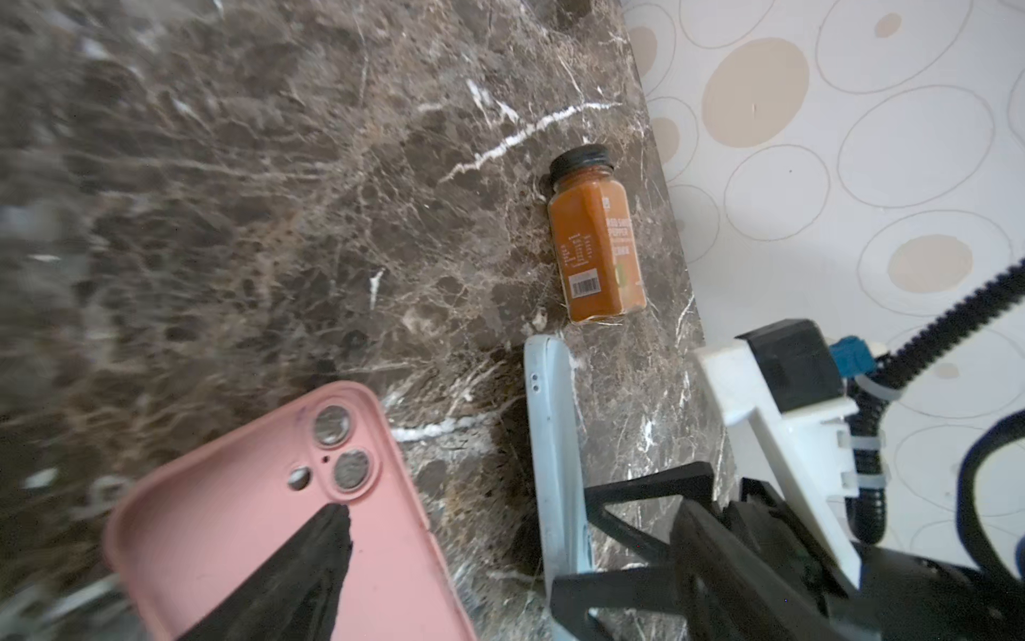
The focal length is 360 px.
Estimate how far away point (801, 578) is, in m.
0.125
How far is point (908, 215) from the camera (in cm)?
37.1
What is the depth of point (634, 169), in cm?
37.3
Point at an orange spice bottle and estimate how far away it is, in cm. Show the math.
Location: (596, 233)
Edge pixels: (552, 241), (632, 225)
Size in the image = sqrt((632 - 552)^2 + (241 - 225)^2) = 82 px
Physical size ≈ 5.4 cm
Depth = focal length * physical size / size in the image = 360 * 5.4 / 82 = 23.7 cm
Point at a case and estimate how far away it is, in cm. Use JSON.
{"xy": [554, 461], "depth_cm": 16.5}
